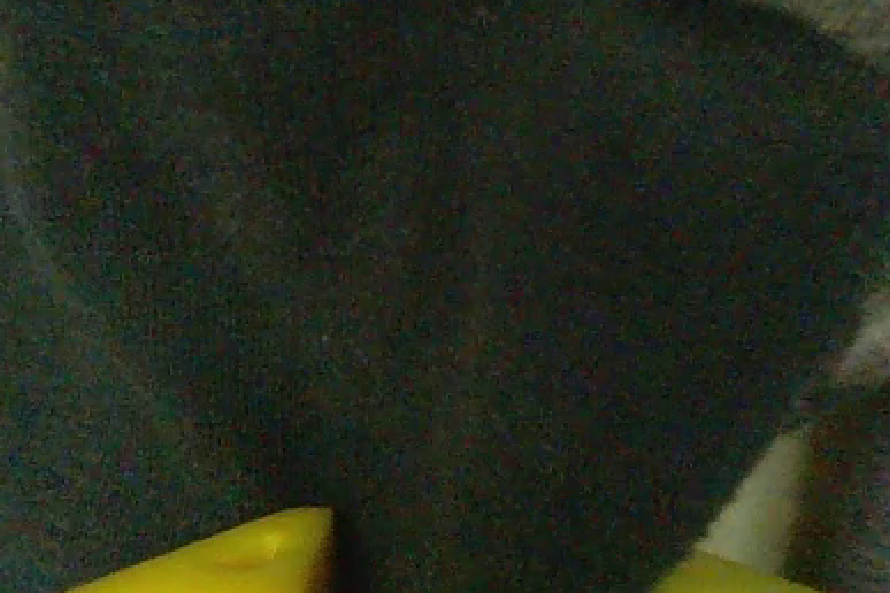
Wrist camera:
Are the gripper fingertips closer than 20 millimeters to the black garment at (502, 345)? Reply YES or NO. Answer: NO
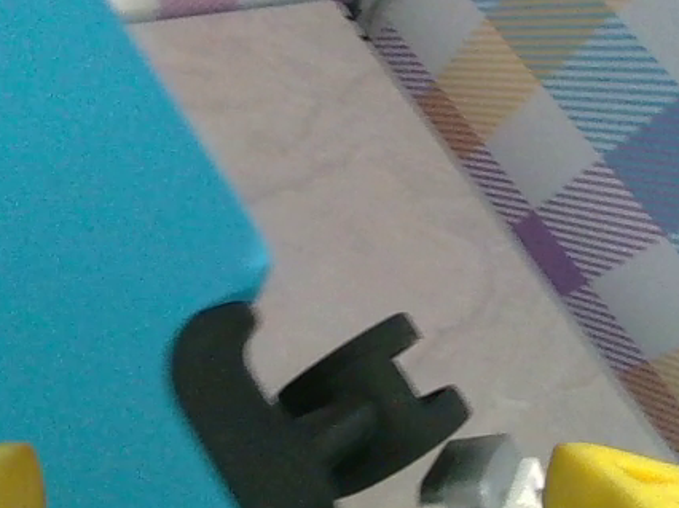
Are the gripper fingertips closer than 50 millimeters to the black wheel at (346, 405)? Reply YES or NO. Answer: NO
